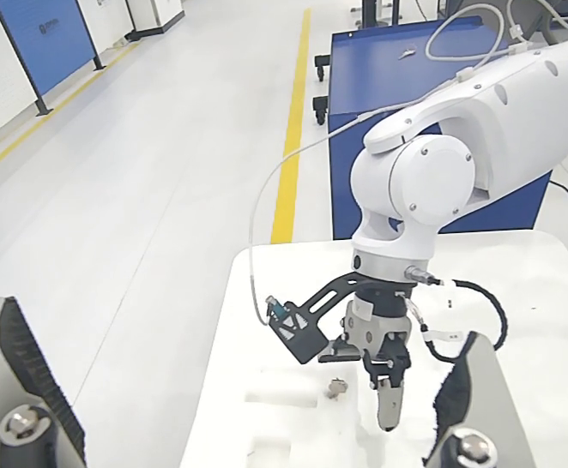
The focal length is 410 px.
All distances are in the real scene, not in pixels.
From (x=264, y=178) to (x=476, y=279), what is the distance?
1.775m

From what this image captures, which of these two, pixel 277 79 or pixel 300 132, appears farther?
pixel 277 79

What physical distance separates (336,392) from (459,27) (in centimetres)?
109.1

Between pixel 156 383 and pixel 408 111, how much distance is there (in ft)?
4.009

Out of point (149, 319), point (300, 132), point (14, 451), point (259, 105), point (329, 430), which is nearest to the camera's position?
point (14, 451)

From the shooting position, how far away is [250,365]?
0.601 m

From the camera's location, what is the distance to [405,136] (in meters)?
0.385

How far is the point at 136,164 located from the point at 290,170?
1.085m

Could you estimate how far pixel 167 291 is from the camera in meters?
1.696

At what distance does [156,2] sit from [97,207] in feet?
14.856

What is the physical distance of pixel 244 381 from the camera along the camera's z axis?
0.541 m

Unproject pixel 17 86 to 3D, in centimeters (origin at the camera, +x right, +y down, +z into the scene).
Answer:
(-241.5, -135.7, 377.0)

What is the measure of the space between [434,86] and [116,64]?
512.9 centimetres

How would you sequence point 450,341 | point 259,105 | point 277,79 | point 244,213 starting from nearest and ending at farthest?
1. point 450,341
2. point 244,213
3. point 259,105
4. point 277,79

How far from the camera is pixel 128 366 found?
1.381 metres

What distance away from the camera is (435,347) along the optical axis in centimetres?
59.8

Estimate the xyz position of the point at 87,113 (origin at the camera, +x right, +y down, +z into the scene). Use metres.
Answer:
(-1.804, -1.107, 3.856)

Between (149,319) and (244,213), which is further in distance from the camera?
(244,213)

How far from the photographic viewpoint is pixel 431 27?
1246 millimetres

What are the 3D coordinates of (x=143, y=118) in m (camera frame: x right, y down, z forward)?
(-1.139, -0.931, 3.455)

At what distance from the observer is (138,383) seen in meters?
1.318

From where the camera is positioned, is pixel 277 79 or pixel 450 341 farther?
pixel 277 79

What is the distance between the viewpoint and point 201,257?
1.866 meters
